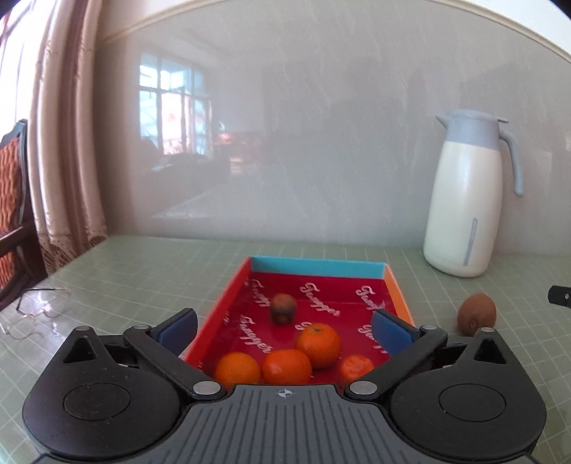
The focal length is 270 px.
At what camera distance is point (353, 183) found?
47.5 centimetres

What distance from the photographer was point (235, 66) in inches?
16.76

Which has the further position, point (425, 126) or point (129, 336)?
point (425, 126)

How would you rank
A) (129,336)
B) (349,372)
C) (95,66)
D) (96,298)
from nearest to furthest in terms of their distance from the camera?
(129,336) → (349,372) → (96,298) → (95,66)

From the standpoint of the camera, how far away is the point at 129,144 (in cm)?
52.3

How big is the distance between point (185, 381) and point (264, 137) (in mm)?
477

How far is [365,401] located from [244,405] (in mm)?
30

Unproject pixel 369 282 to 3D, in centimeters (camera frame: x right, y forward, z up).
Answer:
(10.0, 30.4, -4.2)

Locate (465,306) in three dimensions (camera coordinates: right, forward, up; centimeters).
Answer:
(20.1, 24.4, -6.6)

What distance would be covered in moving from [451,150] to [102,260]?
63.5 cm

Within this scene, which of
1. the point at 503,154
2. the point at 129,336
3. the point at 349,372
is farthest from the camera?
the point at 503,154

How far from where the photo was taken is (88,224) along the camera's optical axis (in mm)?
529

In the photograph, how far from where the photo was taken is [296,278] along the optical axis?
1.043ft

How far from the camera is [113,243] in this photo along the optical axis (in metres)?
0.503

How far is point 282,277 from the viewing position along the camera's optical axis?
320 millimetres

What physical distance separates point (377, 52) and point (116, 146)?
616 millimetres

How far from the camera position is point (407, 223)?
0.480 metres

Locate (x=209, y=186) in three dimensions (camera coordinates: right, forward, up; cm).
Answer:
(-15.7, 52.7, 12.5)

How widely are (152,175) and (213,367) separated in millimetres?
493

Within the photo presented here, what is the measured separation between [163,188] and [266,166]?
24.4 centimetres

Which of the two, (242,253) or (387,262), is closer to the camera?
(387,262)

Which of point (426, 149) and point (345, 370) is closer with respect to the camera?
point (345, 370)

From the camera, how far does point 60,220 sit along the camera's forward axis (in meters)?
0.469
